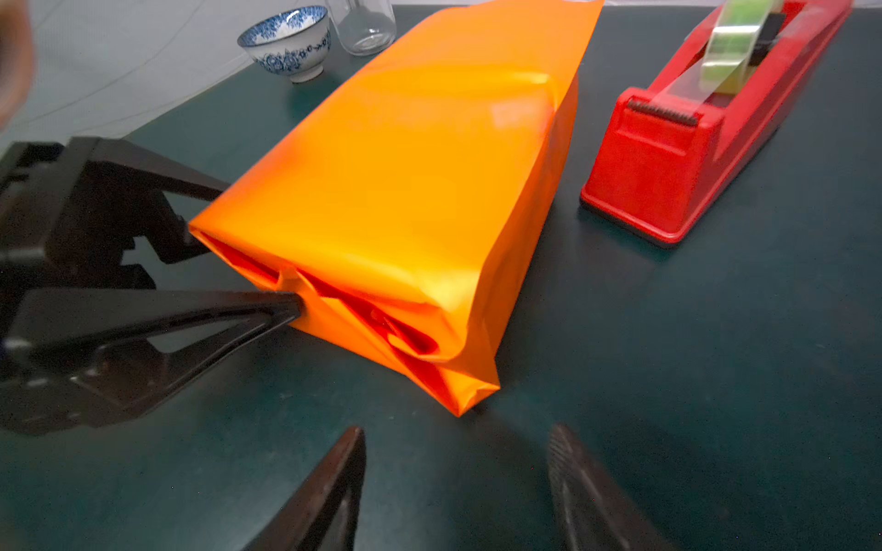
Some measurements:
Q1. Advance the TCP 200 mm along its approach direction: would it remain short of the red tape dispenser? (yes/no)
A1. No

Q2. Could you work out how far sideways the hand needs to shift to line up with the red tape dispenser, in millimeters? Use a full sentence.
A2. The arm's lateral step to align the jaws with the red tape dispenser is 107 mm right.

